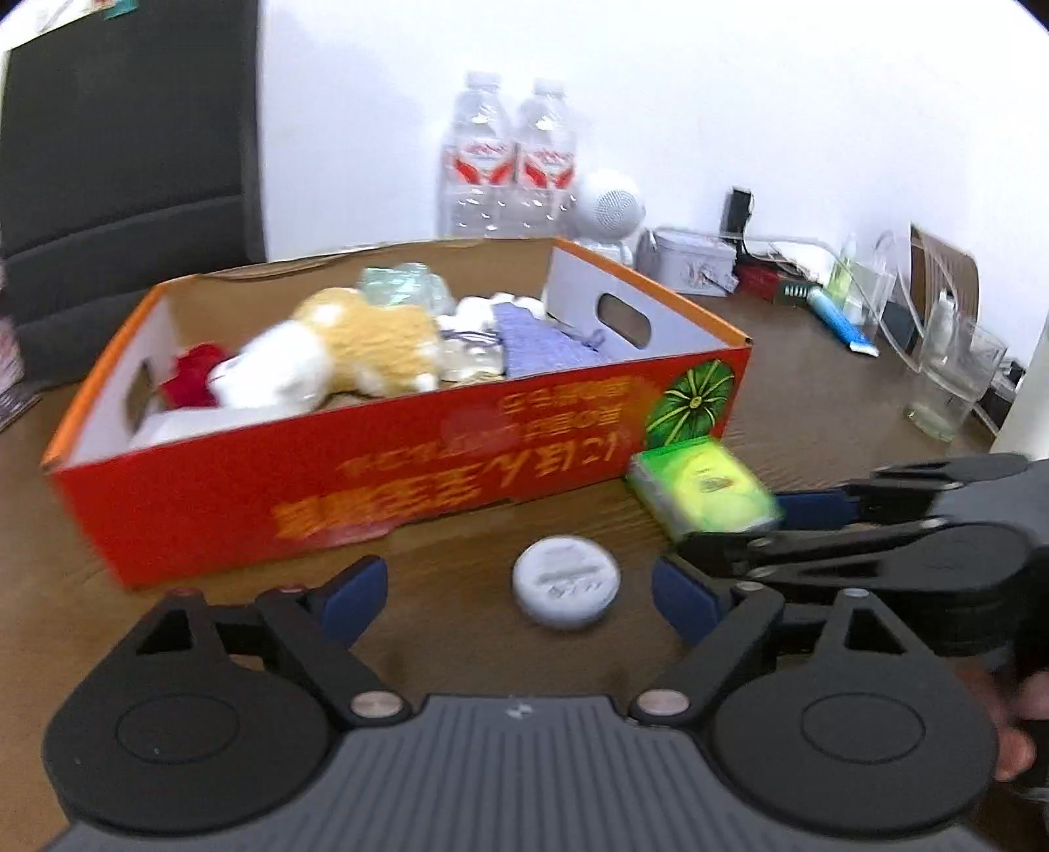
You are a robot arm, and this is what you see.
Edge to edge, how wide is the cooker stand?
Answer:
No cooker stand in this image
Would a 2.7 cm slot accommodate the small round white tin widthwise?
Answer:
No
